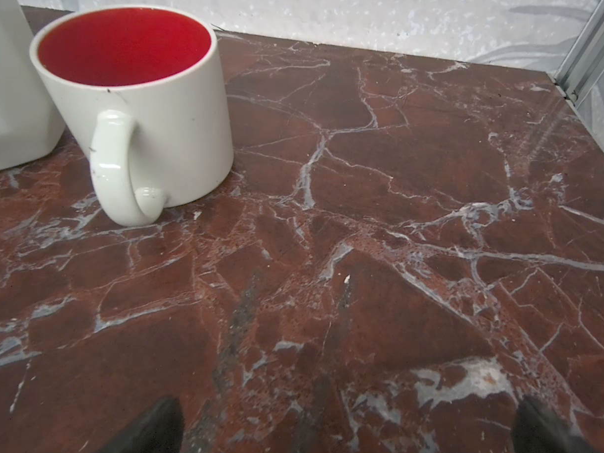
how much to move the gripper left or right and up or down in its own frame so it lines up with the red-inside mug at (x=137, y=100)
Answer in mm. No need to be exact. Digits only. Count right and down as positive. (-92, -64)
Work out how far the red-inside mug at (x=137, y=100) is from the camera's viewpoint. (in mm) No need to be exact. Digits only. 155
